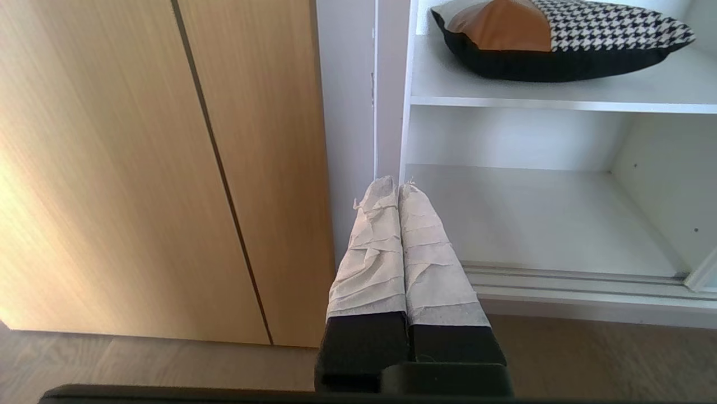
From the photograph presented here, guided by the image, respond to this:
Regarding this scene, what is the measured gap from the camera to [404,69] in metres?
0.595

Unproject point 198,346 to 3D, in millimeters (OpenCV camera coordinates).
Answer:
(-388, 338, 888)

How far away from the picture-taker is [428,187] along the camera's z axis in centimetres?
126.0

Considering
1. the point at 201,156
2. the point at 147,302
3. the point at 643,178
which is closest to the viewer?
the point at 201,156

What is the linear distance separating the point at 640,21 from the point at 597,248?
0.601 m

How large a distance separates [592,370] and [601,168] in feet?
2.557

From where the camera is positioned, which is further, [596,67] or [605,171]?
[605,171]

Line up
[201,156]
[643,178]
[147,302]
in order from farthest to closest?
[643,178] > [147,302] > [201,156]

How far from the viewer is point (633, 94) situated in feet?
2.383

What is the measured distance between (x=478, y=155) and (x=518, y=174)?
0.519 ft

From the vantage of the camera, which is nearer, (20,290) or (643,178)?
(20,290)

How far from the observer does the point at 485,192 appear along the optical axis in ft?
4.082

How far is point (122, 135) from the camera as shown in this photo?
21.28 inches

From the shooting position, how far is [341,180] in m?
0.718

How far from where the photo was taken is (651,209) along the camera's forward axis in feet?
3.646

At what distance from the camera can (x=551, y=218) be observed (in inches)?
44.87

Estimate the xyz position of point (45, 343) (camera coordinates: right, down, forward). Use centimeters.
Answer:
(-76.9, 33.5, 89.9)

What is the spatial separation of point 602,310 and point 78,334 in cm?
132.8

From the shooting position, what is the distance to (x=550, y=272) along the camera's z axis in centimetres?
98.3

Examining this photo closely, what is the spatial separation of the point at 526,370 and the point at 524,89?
63.1cm

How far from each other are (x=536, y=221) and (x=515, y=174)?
0.255m

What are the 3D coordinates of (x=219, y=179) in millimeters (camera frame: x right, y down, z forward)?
(-219, -43, 581)

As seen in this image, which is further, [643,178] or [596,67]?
[643,178]
